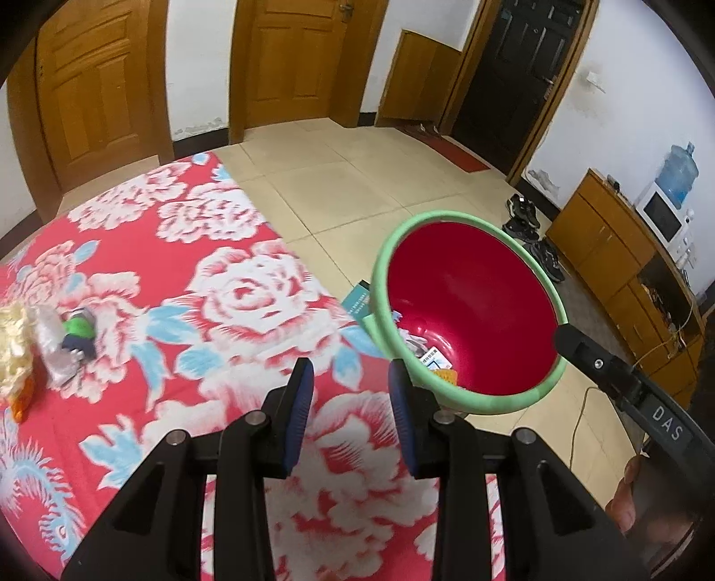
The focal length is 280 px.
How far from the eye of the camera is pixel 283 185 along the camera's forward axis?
1205 millimetres

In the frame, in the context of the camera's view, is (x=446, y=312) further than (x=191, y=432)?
Yes

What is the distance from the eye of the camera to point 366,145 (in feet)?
5.43

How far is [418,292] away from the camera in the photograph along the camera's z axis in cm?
44.8

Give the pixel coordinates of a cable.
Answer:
(581, 410)

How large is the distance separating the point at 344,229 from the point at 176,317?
0.98 m

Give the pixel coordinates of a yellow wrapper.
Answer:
[14,339]

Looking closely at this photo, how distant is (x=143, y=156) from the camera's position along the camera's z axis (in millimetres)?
1173

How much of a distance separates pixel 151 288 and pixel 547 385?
36.4 centimetres

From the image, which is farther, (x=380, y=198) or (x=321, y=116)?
(x=321, y=116)

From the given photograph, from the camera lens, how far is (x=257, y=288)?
0.20 metres

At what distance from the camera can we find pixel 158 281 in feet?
0.59

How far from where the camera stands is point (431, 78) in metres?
1.71

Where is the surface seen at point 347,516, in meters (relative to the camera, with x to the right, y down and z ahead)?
(-0.004, 0.123, 0.117)

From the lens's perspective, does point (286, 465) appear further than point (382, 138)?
No

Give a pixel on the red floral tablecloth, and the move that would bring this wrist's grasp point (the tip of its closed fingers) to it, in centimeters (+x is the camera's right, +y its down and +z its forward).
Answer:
(233, 286), offset (-9.1, -4.2, 6.1)

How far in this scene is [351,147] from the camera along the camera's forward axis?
1596mm

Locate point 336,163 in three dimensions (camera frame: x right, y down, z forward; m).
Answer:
(-0.099, -0.741, 1.419)

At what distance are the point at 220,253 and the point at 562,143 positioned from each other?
2275 mm

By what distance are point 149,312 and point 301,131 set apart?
1.88m
